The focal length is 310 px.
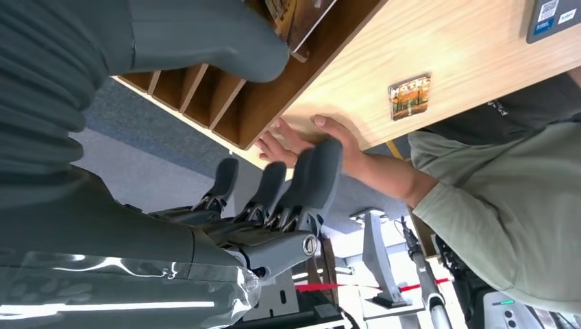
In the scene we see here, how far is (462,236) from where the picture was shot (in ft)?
1.76

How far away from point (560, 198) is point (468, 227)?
14.9 centimetres

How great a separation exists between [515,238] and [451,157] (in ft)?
0.80

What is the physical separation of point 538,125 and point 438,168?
0.687 feet

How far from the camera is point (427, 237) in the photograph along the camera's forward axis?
69.55 inches

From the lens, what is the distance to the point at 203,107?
10.10 inches

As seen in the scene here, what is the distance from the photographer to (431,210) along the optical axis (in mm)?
556

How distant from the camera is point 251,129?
0.25 m

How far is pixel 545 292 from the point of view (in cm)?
48.5

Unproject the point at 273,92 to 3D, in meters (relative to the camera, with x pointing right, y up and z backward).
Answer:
(-0.013, 0.053, -0.228)

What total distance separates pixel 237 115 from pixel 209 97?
29 mm

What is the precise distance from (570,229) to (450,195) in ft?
0.58

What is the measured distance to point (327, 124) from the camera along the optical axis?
1.499 feet

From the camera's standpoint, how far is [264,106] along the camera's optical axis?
9.24 inches

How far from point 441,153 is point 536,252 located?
29.6 centimetres

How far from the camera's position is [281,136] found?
47.6 cm

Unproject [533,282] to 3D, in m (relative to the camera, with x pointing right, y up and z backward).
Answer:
(0.395, -0.194, -0.494)

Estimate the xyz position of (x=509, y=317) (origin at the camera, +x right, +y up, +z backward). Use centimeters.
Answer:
(88.8, -62.4, -123.3)
